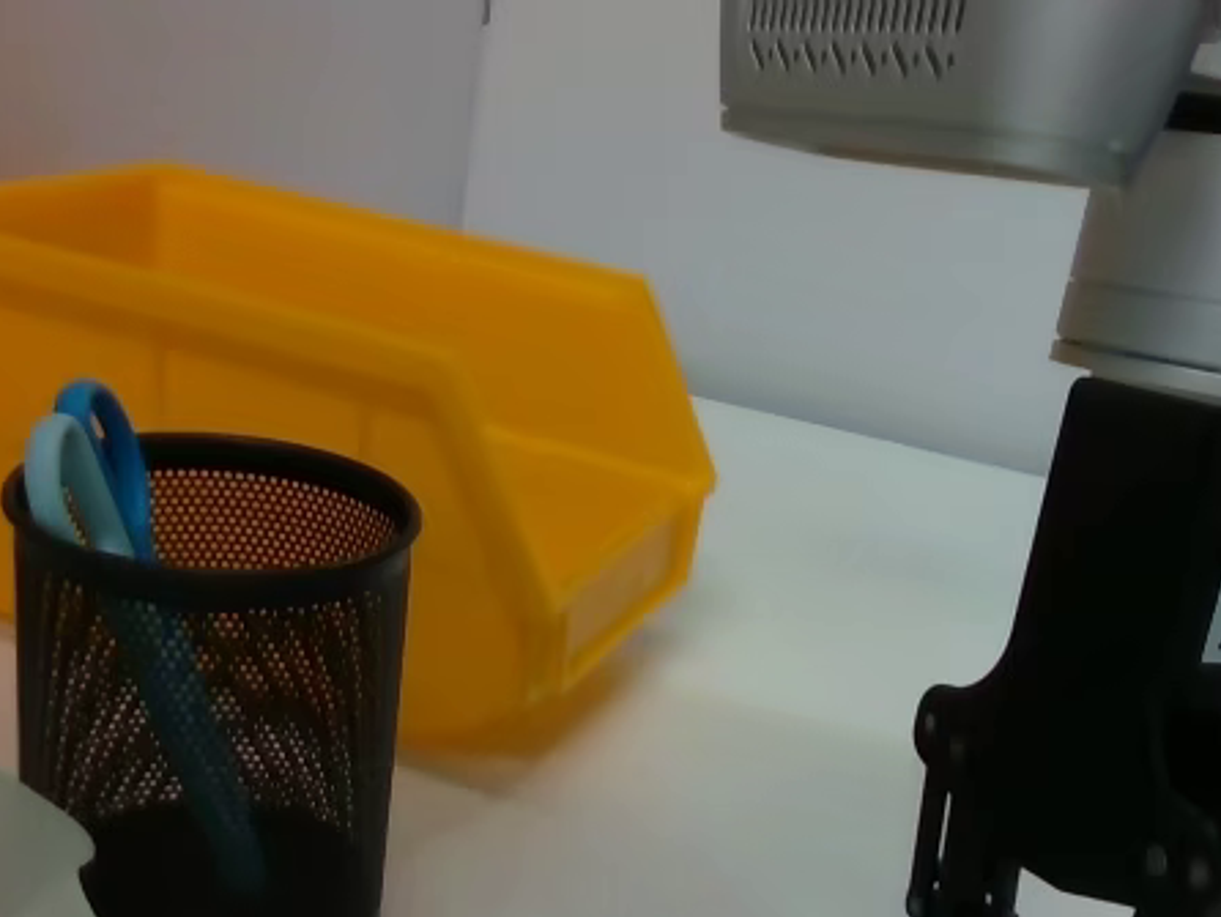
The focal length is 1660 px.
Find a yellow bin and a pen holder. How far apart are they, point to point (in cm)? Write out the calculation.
Yellow bin: at (502, 376), depth ≈ 55.2 cm
Pen holder: at (212, 685), depth ≈ 32.6 cm
Gap in the image plane ≈ 10.4 cm
Depth gap = 55.2 - 32.6 = 22.6 cm
Total distance = √(gap in the image plane² + depth gap²) = √(10.4² + 22.6²) = 24.9 cm
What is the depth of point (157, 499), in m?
0.380
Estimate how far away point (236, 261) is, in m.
0.568
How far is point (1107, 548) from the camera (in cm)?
28.1
